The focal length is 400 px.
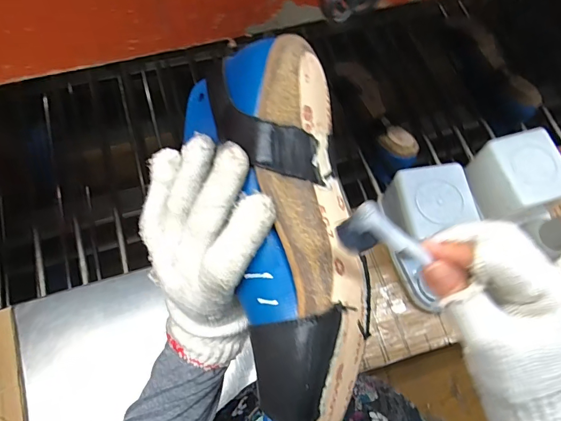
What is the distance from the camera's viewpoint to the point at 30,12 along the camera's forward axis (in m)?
0.24

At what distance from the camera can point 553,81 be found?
94.2 cm

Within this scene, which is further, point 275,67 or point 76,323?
point 76,323

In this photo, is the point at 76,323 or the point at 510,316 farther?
the point at 76,323

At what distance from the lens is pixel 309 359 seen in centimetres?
19.7

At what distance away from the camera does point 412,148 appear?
68.0 cm

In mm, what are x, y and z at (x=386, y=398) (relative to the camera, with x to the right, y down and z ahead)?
(118, 210, 433)

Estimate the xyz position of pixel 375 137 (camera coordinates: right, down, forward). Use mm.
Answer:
(170, -128, 720)

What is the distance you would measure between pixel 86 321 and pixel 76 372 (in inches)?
2.74

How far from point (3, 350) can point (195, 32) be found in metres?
0.53

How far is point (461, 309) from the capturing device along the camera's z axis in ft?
0.74

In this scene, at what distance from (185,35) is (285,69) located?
0.10 meters

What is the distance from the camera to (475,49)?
0.75m

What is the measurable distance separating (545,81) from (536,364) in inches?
38.18

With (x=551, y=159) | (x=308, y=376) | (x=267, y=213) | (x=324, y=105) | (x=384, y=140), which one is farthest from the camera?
(x=384, y=140)

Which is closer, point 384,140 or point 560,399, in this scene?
point 560,399

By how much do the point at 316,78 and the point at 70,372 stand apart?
53.4 cm

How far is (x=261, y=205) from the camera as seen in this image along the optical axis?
0.717 feet

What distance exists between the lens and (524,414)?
8.99 inches

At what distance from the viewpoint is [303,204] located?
22.9 cm

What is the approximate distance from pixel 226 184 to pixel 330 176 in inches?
2.69

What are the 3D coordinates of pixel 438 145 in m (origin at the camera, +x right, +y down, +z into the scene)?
(0.333, -0.134, 0.845)

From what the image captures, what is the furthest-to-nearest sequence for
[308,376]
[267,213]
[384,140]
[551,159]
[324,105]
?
[384,140] → [551,159] → [324,105] → [267,213] → [308,376]
